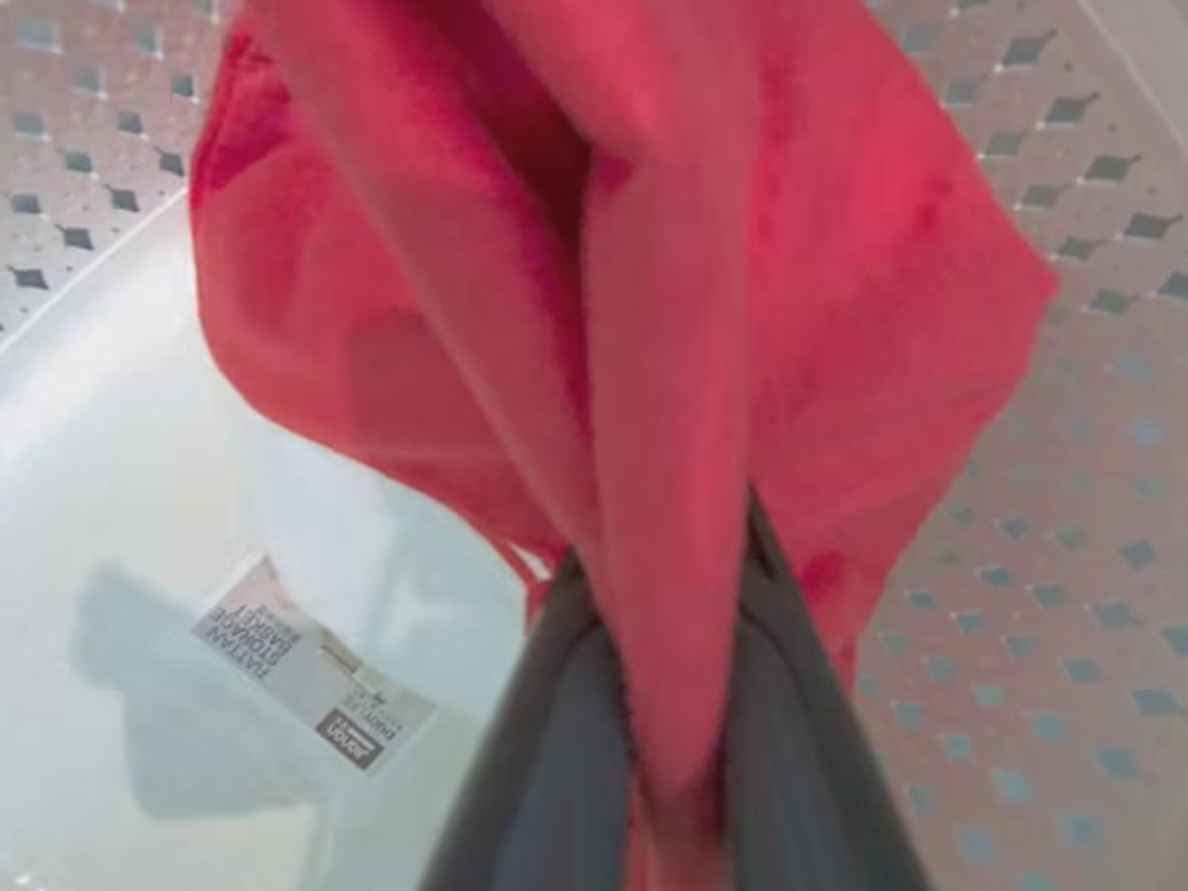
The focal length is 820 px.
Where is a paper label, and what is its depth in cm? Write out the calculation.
Position in the image: (313, 667)
Opposite edges: (226, 591), (401, 749)
Size in the image = √((401 − 226)² + (749 − 591)²) = 236 px
Actual size ≈ 5.9 cm
Depth = focal length × actual size / size in the image = 820 × 5.9 / 236 = 20.5 cm
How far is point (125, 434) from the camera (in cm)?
18.9
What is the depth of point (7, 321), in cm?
15.0
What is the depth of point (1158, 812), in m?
0.140
